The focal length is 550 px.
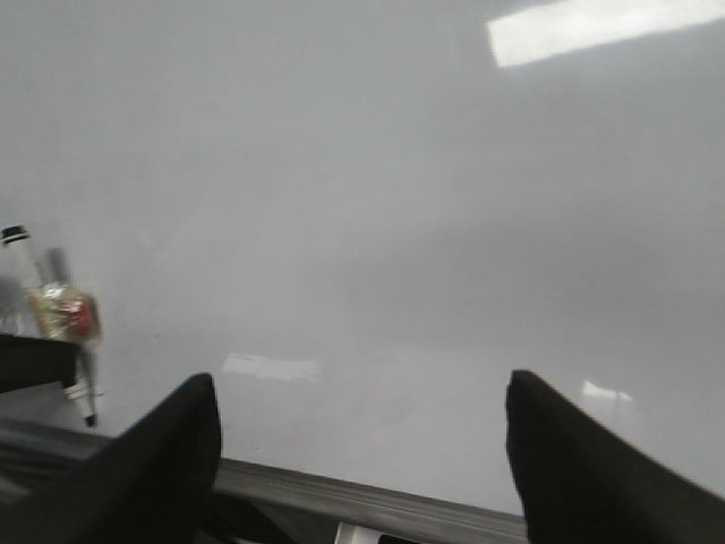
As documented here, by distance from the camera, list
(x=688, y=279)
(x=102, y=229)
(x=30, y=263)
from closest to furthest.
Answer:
(x=688, y=279), (x=102, y=229), (x=30, y=263)

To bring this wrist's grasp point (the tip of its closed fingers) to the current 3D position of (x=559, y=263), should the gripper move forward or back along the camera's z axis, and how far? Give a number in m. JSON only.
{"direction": "forward", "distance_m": 0.141}

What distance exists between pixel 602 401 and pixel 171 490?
22.1 centimetres

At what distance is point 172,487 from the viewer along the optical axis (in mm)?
82

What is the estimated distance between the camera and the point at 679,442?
9.51 inches

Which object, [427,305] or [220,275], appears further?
[220,275]

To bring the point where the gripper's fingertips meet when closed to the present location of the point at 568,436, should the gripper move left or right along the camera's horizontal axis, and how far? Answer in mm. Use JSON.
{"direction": "right", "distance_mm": 30}

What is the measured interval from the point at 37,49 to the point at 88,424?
0.262m

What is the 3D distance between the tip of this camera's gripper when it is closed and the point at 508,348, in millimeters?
167

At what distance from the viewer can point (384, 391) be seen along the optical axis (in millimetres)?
295

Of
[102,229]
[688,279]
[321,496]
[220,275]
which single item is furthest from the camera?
[102,229]

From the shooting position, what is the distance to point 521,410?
100 mm

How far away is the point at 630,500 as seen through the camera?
0.220 feet

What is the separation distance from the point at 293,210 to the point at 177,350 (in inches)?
4.70

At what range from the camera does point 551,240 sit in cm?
25.9

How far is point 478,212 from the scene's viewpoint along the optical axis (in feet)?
0.888

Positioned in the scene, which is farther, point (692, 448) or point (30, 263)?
point (30, 263)

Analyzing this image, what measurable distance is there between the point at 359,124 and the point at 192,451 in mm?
228

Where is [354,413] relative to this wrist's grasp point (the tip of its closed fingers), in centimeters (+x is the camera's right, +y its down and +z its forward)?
(-0.8, 5.1, 18.5)

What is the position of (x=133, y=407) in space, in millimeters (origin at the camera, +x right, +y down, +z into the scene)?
(-151, 95, 360)

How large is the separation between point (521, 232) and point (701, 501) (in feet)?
0.665

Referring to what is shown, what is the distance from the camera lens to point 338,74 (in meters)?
0.297

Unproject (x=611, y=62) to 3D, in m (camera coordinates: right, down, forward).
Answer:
(0.107, -0.087, 0.246)

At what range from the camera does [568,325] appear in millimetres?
258

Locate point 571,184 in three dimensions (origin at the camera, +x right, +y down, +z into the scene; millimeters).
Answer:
(93, -35, 255)

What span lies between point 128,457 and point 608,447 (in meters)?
0.070

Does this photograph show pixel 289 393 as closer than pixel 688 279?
No
